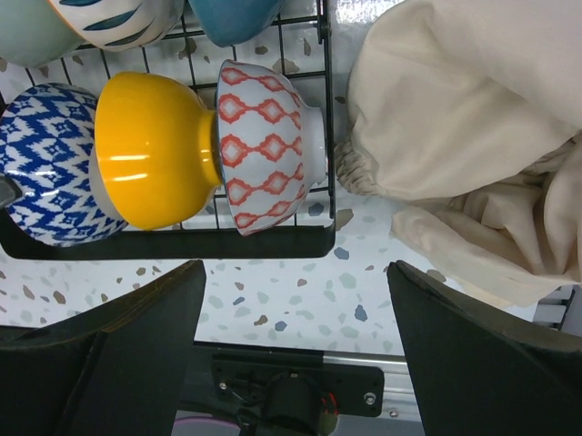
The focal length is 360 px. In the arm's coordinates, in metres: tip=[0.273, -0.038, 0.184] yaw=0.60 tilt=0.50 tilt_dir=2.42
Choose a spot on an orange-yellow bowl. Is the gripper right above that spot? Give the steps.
Orange-yellow bowl: at (155, 126)
Going straight down, the gripper lands at: (323, 166)
Gap right in the picture ≈ -0.093 m
Gap up in the picture ≈ 0.046 m
Picture right, in the arm's axes = (cos(yaw), sin(yaw)) = (cos(0.60), sin(0.60)) = (0.825, 0.565)
Picture up, in the arm's axes = (-sin(yaw), cos(yaw)) = (-0.565, 0.825)
Move = gap right × picture right + gap up × picture up = -0.093 × (0.825, 0.565) + 0.046 × (-0.565, 0.825) = (-0.103, -0.015) m
New position = tip + move = (0.273, -0.038) + (-0.103, -0.015) = (0.170, -0.053) m
Length of the move = √((-0.103)² + (-0.015)²) = 0.104 m
Lined up (within 0.02 m)? 0.104 ≥ 0.02, so no
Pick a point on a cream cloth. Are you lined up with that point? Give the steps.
Cream cloth: at (466, 90)
Going straight down, the gripper lands at: (323, 166)
Gap right in the picture ≈ 0.088 m
Gap up in the picture ≈ 0.066 m
Picture right, in the arm's axes = (cos(yaw), sin(yaw)) = (cos(0.60), sin(0.60)) = (0.825, 0.565)
Picture up, in the arm's axes = (-sin(yaw), cos(yaw)) = (-0.565, 0.825)
Move = gap right × picture right + gap up × picture up = 0.088 × (0.825, 0.565) + 0.066 × (-0.565, 0.825) = (0.035, 0.104) m
New position = tip + move = (0.273, -0.038) + (0.035, 0.104) = (0.308, 0.066) m
Length of the move = √(0.035² + 0.104²) = 0.110 m
Lined up (within 0.02 m)? 0.110 ≥ 0.02, so no
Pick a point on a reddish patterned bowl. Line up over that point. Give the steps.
Reddish patterned bowl: at (271, 136)
Going straight down, the gripper lands at: (323, 166)
Gap right in the picture ≈ -0.022 m
Gap up in the picture ≈ 0.043 m
Picture right, in the arm's axes = (cos(yaw), sin(yaw)) = (cos(0.60), sin(0.60)) = (0.825, 0.565)
Picture up, in the arm's axes = (-sin(yaw), cos(yaw)) = (-0.565, 0.825)
Move = gap right × picture right + gap up × picture up = -0.022 × (0.825, 0.565) + 0.043 × (-0.565, 0.825) = (-0.042, 0.023) m
New position = tip + move = (0.273, -0.038) + (-0.042, 0.023) = (0.231, -0.015) m
Length of the move = √((-0.042)² + 0.023²) = 0.048 m
Lined up before moving (within 0.02 m)? 0.048 ≥ 0.02, so no
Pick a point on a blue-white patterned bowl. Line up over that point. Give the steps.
Blue-white patterned bowl: at (47, 127)
Going straight down, the gripper lands at: (323, 166)
Gap right in the picture ≈ -0.162 m
Gap up in the picture ≈ 0.045 m
Picture right, in the arm's axes = (cos(yaw), sin(yaw)) = (cos(0.60), sin(0.60)) = (0.825, 0.565)
Picture up, in the arm's axes = (-sin(yaw), cos(yaw)) = (-0.565, 0.825)
Move = gap right × picture right + gap up × picture up = -0.162 × (0.825, 0.565) + 0.045 × (-0.565, 0.825) = (-0.159, -0.054) m
New position = tip + move = (0.273, -0.038) + (-0.159, -0.054) = (0.114, -0.092) m
Length of the move = √((-0.159)² + (-0.054)²) = 0.168 m
Lined up before moving (within 0.02 m)? 0.168 ≥ 0.02, so no
